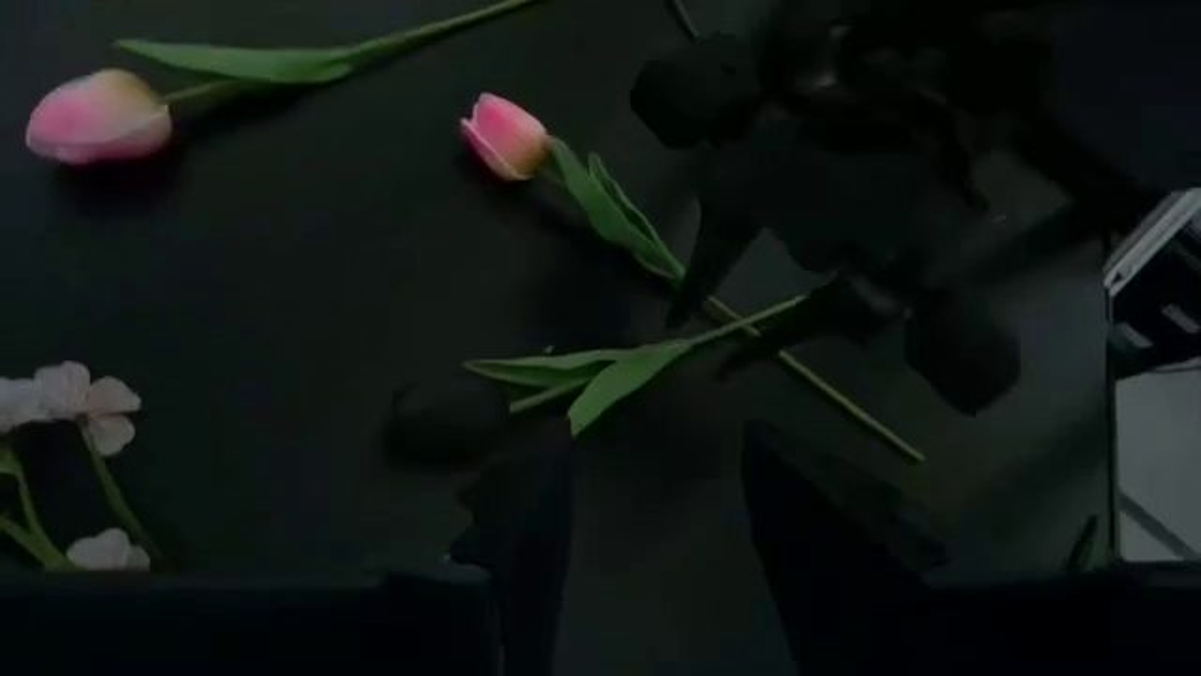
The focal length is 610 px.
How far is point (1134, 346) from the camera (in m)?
0.704
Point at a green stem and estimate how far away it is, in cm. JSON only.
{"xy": [119, 506], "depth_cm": 20.7}
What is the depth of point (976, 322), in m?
0.225
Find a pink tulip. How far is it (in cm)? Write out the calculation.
Position in the image: (102, 119)
Edge pixels: (92, 73), (102, 161)
Span in the image = sqrt((102 - 92)**2 + (161 - 73)**2) = 89 px
Physical span ~ 3.4 cm
Distance = focal length * physical span / span in the image = 610 * 3.4 / 89 = 23.3 cm
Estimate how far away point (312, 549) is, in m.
0.229
